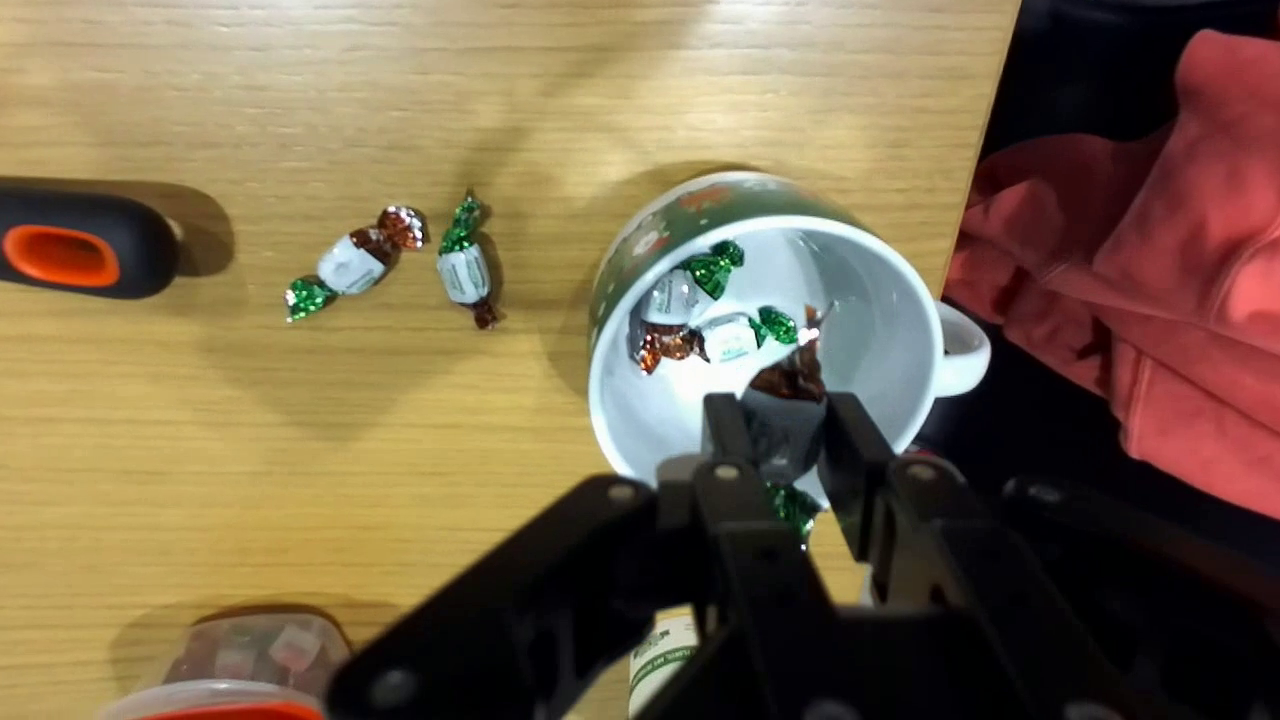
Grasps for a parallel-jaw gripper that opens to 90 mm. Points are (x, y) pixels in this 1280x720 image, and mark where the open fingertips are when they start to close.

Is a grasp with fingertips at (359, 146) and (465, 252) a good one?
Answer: No

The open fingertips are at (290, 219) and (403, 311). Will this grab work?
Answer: Yes

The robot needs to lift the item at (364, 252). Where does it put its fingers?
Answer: [[311, 221], [388, 302]]

